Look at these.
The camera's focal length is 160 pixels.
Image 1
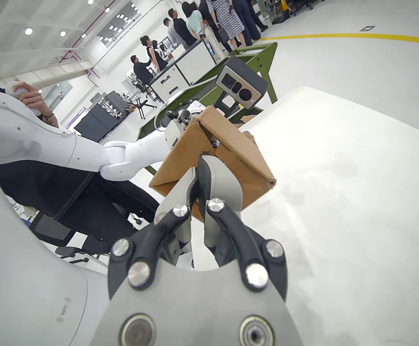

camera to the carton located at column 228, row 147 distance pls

5 inches

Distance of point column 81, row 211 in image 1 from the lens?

26 inches

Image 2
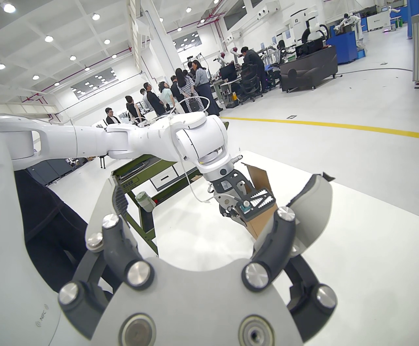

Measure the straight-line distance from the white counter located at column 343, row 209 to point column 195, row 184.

23 inches

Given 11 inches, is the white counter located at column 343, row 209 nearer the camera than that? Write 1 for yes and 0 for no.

0

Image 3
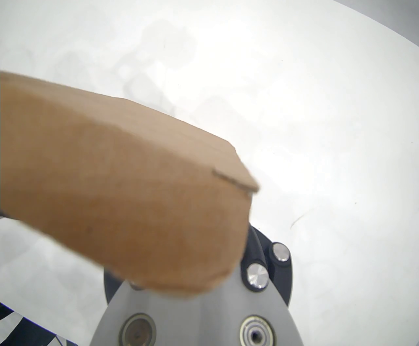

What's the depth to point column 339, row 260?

8 inches

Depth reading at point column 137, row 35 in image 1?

185 inches

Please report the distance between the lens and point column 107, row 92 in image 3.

8 inches

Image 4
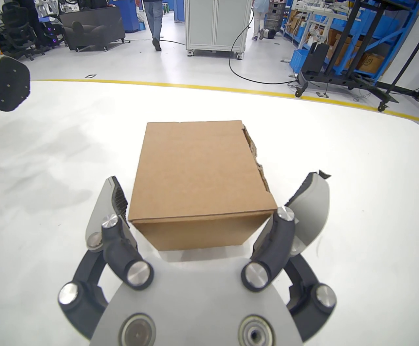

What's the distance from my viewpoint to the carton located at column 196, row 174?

4 inches

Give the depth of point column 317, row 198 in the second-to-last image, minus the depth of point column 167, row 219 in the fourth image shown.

5 inches

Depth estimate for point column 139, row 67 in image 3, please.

8 inches

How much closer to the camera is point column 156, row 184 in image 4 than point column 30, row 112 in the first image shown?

9 inches

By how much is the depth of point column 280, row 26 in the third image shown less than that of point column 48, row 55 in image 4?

106 inches

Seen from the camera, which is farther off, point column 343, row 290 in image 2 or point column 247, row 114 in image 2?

point column 247, row 114 in image 2

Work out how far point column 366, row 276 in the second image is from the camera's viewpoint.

11 inches

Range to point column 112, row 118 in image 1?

153 inches

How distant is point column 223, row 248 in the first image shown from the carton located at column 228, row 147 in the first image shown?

3 inches

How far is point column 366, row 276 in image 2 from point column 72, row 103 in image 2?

290 inches

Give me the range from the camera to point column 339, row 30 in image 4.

75 inches

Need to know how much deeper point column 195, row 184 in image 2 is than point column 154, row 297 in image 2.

30 inches

